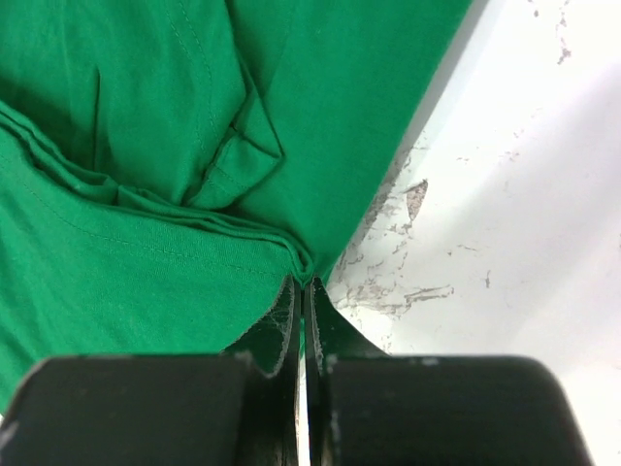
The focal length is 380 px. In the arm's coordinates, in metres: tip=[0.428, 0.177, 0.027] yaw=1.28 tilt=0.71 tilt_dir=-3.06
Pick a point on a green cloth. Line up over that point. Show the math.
Green cloth: pixel (197, 148)
Going straight down, the gripper lands at: (310, 280)
Error right in the image ~ -0.044 m
Error up in the image ~ 0.054 m
Image right, in the arm's axes = (cos(yaw), sin(yaw)) = (cos(1.28), sin(1.28)) = (0.287, 0.958)
Image up, in the arm's axes = (-sin(yaw), cos(yaw)) = (-0.958, 0.287)
Move = error right * image right + error up * image up = -0.044 * (0.287, 0.958) + 0.054 * (-0.958, 0.287) = (-0.064, -0.027) m
Goal = tip + move = (0.428, 0.177) + (-0.064, -0.027) = (0.364, 0.150) m
Length of the move = sqrt((-0.064)**2 + (-0.027)**2) = 0.069 m
Lined up already (within 0.02 m)? 0.069 >= 0.02, so no
